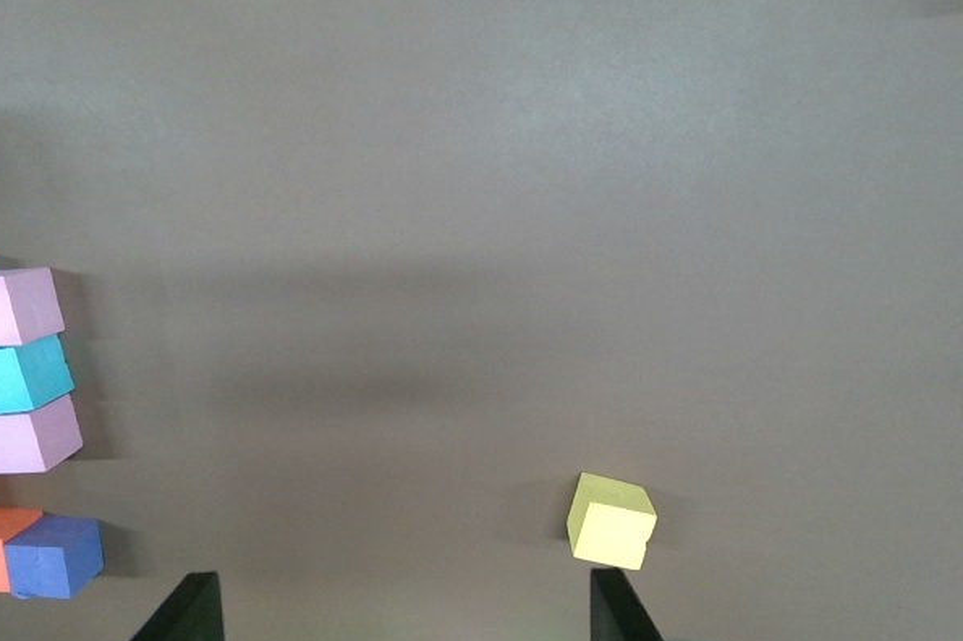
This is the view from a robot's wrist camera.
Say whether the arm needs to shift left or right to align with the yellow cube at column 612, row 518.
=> right
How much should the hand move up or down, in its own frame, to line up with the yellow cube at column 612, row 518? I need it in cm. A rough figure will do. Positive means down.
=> 13
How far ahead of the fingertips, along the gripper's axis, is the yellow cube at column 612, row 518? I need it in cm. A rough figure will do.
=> 38
